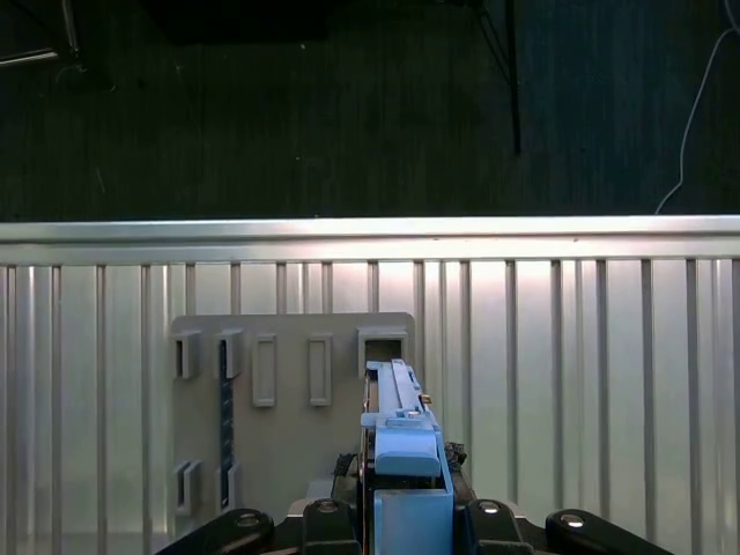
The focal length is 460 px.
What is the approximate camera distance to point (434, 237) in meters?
0.398

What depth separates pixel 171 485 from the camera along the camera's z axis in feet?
1.203

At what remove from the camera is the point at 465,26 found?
1236 mm

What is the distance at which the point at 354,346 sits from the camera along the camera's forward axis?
0.386 m

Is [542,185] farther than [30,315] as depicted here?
Yes

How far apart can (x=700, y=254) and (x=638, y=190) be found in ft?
3.192

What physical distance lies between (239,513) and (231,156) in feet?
4.059

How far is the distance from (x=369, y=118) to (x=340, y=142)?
10.2 centimetres

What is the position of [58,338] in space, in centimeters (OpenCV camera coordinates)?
(-27.4, 4.9, 39.7)

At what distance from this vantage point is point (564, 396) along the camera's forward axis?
15.56 inches

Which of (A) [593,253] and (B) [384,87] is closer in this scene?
(A) [593,253]

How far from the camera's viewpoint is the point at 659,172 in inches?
48.71

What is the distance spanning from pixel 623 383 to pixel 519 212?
89.4cm

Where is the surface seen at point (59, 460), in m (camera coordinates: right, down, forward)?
(-0.271, 0.155, 0.395)

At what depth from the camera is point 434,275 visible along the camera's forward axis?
1.304 feet

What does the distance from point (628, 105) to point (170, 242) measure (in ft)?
4.272

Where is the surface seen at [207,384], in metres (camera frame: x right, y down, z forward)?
(-0.138, 0.086, 0.386)

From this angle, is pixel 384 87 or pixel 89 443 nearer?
pixel 89 443

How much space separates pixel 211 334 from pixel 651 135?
1.323 m

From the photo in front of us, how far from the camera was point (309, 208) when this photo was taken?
1.223 m

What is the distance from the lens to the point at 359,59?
1232 millimetres
